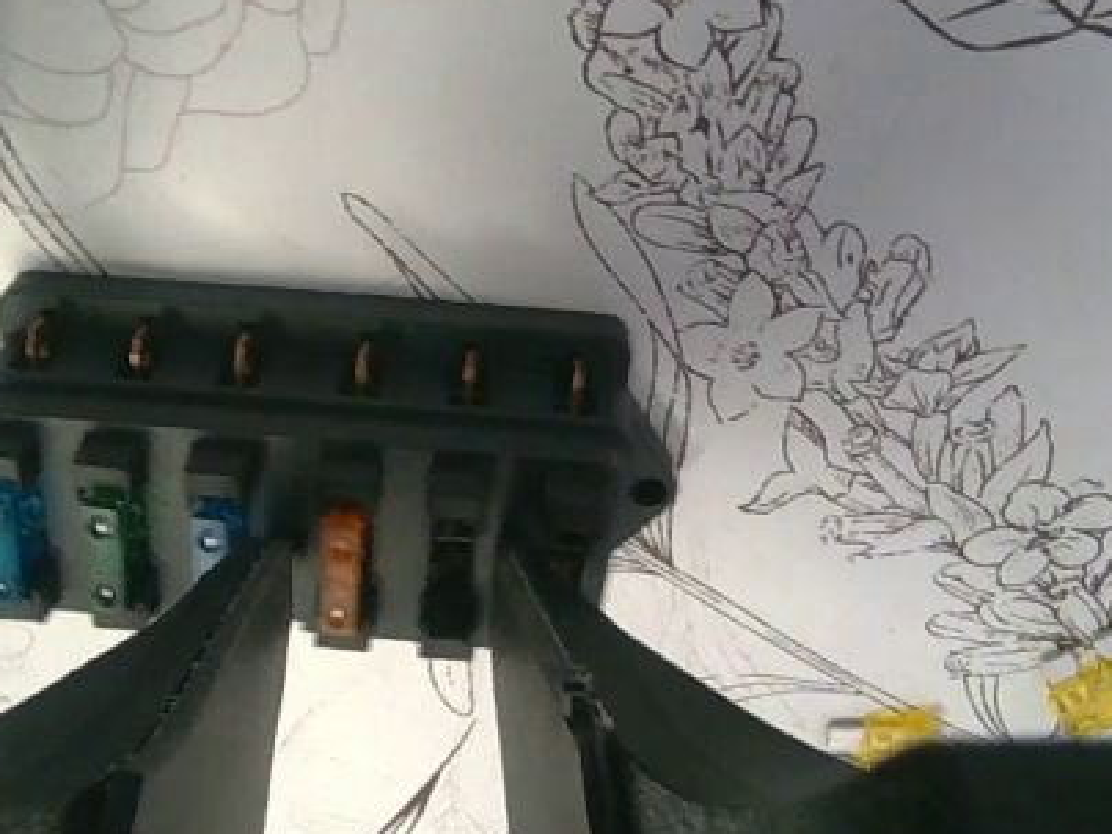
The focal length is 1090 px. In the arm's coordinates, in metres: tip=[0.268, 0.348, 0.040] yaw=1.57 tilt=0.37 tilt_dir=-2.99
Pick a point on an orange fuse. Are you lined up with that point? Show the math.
Orange fuse: pixel (345, 524)
Going straight down, the gripper lands at: (363, 564)
Gap right in the image ≈ -0.002 m
Gap up in the image ≈ 0.006 m
Image right, in the arm's axes = (cos(yaw), sin(yaw)) = (cos(1.57), sin(1.57)) = (0.001, 1.000)
Image up, in the arm's axes = (-sin(yaw), cos(yaw)) = (-1.000, 0.001)
Move = gap right × image right + gap up × image up = -0.002 × (0.001, 1.000) + 0.006 × (-1.000, 0.001) = (-0.006, -0.002) m
Target = tip + move = (0.268, 0.348) + (-0.006, -0.002) = (0.262, 0.346) m
Distance to move = √((-0.006)² + (-0.002)²) = 0.006 m
Lined up (within 0.02 m)? 0.006 < 0.02, so yes
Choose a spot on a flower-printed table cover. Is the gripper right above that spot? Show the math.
Flower-printed table cover: pixel (846, 75)
Going straight down, the gripper lands at: (363, 564)
Gap right in the image ≈ 0.062 m
Gap up in the image ≈ 0.060 m
Image right, in the arm's axes = (cos(yaw), sin(yaw)) = (cos(1.57), sin(1.57)) = (0.001, 1.000)
Image up, in the arm's axes = (-sin(yaw), cos(yaw)) = (-1.000, 0.001)
Move = gap right × image right + gap up × image up = 0.062 × (0.001, 1.000) + 0.060 × (-1.000, 0.001) = (-0.060, 0.062) m
Target = tip + move = (0.268, 0.348) + (-0.060, 0.062) = (0.208, 0.410) m
Distance to move = √((-0.060)² + 0.062²) = 0.086 m
Lined up (within 0.02 m)? 0.086 ≥ 0.02, so no
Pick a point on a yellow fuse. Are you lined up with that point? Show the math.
Yellow fuse: pixel (851, 736)
Going straight down, the gripper lands at: (363, 564)
Gap right in the image ≈ 0.087 m
Gap up in the image ≈ -0.060 m
Image right, in the arm's axes = (cos(yaw), sin(yaw)) = (cos(1.57), sin(1.57)) = (0.001, 1.000)
Image up, in the arm's axes = (-sin(yaw), cos(yaw)) = (-1.000, 0.001)
Move = gap right × image right + gap up × image up = 0.087 × (0.001, 1.000) + (-0.060) × (-1.000, 0.001) = (0.060, 0.087) m
Target = tip + move = (0.268, 0.348) + (0.060, 0.087) = (0.328, 0.435) m
Distance to move = √(0.060² + 0.087²) = 0.106 m
Lined up (within 0.02 m)? 0.106 ≥ 0.02, so no
